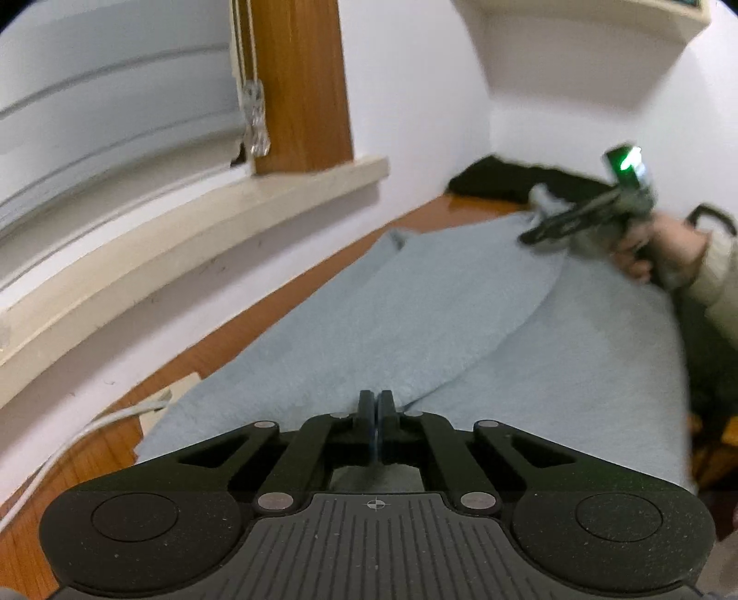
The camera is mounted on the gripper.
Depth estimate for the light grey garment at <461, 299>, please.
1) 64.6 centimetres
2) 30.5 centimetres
2)
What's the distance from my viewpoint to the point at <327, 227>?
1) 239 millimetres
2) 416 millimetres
2)
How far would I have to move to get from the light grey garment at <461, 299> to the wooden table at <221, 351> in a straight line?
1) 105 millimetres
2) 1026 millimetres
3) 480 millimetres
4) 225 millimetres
4)
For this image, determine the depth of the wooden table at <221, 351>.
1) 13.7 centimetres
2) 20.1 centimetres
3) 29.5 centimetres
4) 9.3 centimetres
3)
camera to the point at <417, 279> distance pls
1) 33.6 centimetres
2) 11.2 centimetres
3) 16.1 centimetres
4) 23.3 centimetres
1)
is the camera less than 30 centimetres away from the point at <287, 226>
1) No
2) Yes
1)
